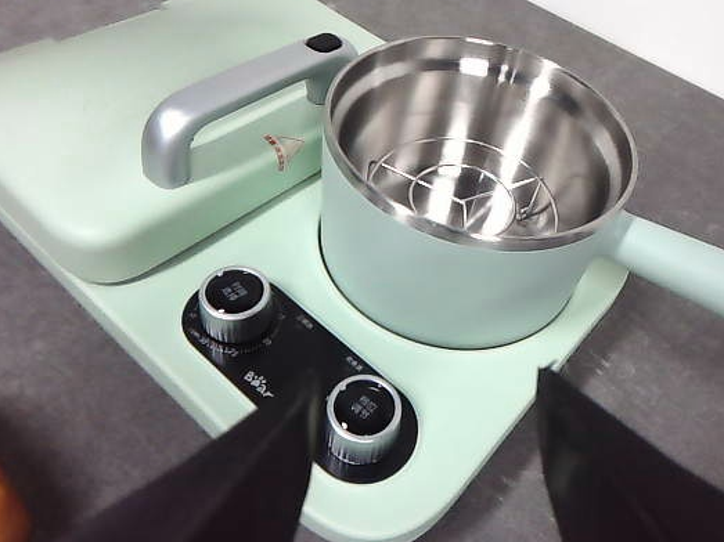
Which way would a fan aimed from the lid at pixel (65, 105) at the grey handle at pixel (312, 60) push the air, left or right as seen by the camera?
Right
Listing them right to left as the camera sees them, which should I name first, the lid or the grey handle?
The grey handle
